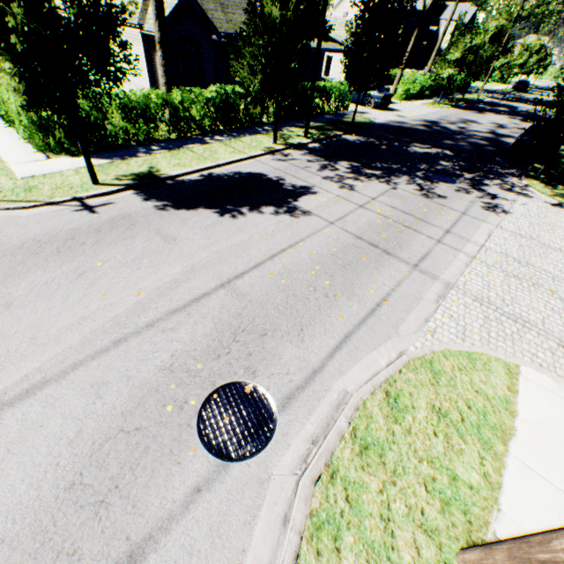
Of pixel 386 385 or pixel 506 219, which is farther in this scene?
pixel 506 219

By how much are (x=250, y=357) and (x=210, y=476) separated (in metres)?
1.80

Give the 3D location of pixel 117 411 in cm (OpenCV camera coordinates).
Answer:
(-233, 184, 400)

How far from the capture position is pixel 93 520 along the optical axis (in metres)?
3.14

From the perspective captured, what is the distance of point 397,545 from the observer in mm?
3180

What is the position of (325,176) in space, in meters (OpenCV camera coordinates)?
(1.75, -4.23, 11.34)

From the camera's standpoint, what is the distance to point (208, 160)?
1107 centimetres

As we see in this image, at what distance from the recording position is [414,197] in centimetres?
1066

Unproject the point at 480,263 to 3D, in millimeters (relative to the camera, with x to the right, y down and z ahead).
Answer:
(5472, -522, 7766)

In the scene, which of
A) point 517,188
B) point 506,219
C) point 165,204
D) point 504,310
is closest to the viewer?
point 504,310

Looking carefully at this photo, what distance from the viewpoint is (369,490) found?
3543mm

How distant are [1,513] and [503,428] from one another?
21.6 feet

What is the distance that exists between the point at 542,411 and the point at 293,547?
4438 millimetres

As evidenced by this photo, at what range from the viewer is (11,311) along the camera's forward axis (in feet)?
16.6

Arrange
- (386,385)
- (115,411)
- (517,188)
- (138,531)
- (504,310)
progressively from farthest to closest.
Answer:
(517,188) → (504,310) → (386,385) → (115,411) → (138,531)

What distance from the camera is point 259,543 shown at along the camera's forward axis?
314 centimetres

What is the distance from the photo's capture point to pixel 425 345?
5.44m

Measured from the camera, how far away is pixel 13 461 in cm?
346

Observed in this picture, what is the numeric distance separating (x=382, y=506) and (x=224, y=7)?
3097 cm

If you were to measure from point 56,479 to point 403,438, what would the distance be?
4486mm

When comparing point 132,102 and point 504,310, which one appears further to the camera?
point 132,102

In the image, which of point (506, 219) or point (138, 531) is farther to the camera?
point (506, 219)

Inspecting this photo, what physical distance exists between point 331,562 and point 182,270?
544 centimetres
